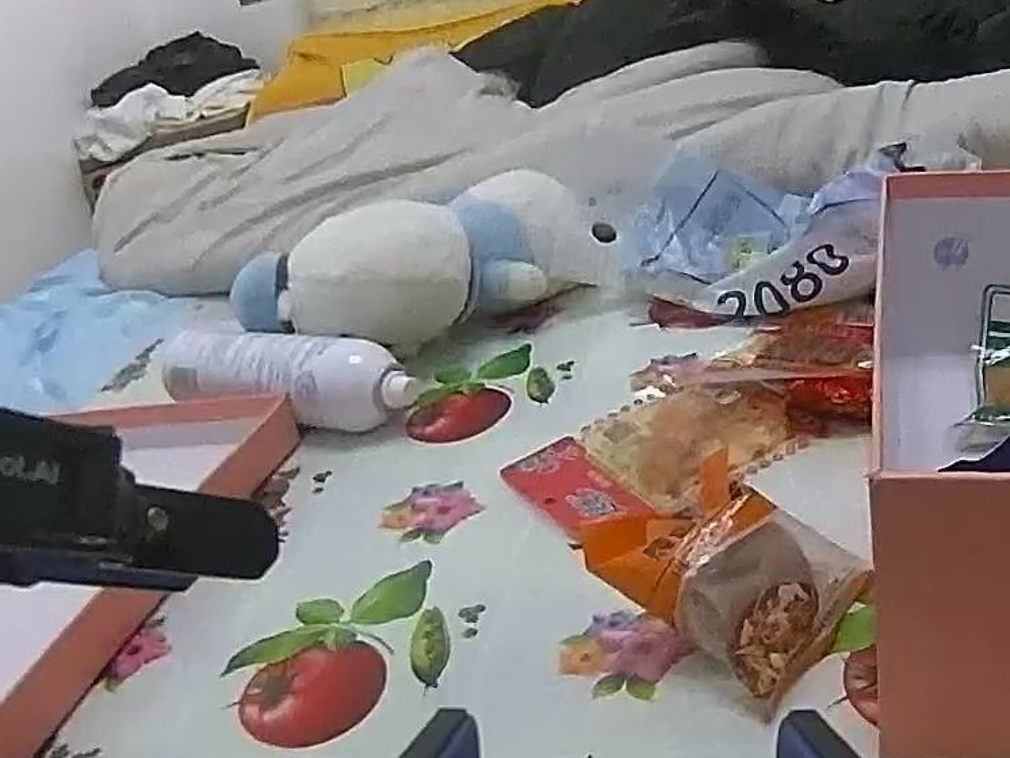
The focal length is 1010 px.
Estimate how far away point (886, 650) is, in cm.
31.2
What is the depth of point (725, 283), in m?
0.673
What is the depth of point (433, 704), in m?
0.404
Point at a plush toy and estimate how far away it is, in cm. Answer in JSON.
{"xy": [396, 275], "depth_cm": 65.0}
